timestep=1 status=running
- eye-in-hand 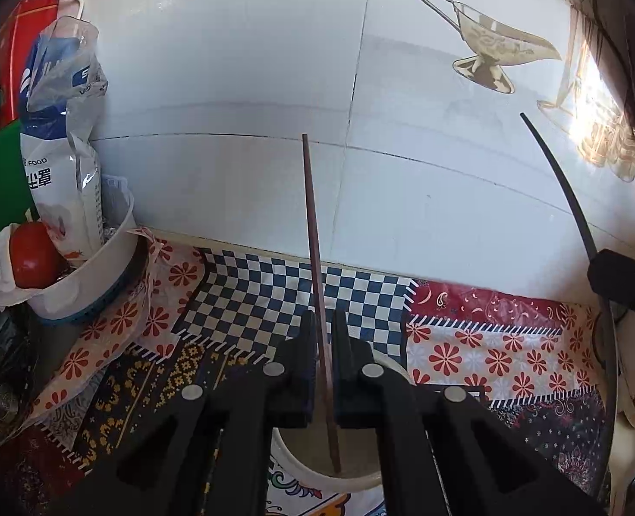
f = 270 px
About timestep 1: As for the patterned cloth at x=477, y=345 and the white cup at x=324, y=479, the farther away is the patterned cloth.
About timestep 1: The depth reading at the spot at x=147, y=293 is 8.7 inches.
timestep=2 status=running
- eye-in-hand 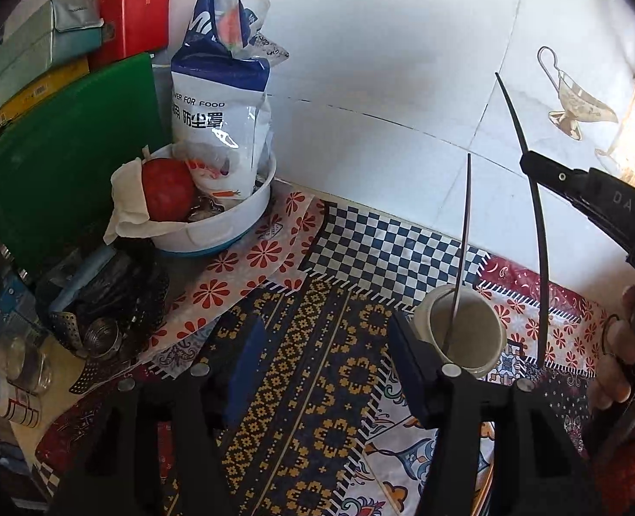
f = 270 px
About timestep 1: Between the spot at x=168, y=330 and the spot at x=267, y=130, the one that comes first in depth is the spot at x=267, y=130.
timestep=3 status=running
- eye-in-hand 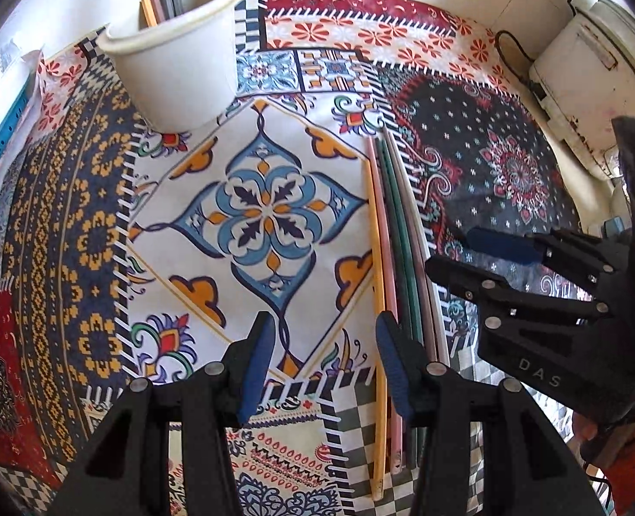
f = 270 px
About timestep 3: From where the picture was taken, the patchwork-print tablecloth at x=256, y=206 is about 6.2 inches away.
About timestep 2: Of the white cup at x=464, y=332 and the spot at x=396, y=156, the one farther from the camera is the spot at x=396, y=156.
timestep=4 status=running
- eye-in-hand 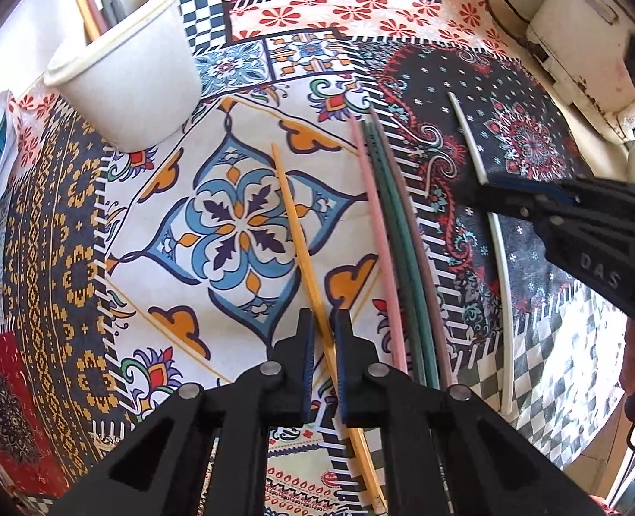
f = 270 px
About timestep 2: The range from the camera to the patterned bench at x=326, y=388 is 9.7 inches.
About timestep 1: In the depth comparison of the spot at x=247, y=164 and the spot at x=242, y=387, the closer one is the spot at x=242, y=387.
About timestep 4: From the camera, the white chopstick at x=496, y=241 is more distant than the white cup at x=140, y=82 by 1.8 inches.
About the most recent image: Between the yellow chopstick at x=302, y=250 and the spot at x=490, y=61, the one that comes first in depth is the yellow chopstick at x=302, y=250.
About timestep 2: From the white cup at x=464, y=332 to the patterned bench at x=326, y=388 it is 5.9 inches.
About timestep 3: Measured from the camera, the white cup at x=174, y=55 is 3.8 inches away.
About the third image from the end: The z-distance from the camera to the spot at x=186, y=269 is 11.4 inches.
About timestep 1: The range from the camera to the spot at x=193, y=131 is 8.3 inches.
